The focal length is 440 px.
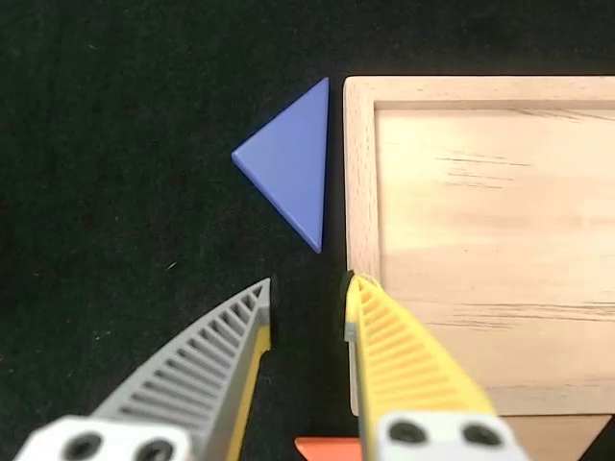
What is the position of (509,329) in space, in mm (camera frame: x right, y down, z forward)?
(75, 37, 154)

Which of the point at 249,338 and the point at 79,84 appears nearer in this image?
the point at 249,338

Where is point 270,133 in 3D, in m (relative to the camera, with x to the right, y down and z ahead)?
(-0.010, -0.034, 0.159)

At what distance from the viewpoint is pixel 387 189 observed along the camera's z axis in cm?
16.3

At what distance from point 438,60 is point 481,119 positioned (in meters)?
0.029

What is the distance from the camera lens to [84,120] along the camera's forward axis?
0.165 meters

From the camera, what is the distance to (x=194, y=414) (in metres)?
0.078

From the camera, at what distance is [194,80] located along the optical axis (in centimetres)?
17.0

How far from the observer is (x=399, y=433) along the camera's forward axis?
77mm

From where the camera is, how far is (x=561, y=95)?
168 mm

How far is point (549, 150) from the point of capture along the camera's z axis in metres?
0.167

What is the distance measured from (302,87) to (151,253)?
8.4 cm

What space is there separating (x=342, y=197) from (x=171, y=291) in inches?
2.77

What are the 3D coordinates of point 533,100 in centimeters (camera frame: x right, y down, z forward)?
(9.0, -4.8, 16.8)

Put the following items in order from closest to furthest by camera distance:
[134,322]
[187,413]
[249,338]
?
[187,413], [249,338], [134,322]

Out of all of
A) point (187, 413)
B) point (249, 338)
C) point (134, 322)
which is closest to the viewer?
point (187, 413)

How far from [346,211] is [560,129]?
0.090 m

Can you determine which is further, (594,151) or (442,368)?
(594,151)

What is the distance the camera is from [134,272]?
155mm

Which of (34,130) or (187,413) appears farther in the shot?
(34,130)

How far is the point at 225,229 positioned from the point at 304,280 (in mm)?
34

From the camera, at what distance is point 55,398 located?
14.7 centimetres
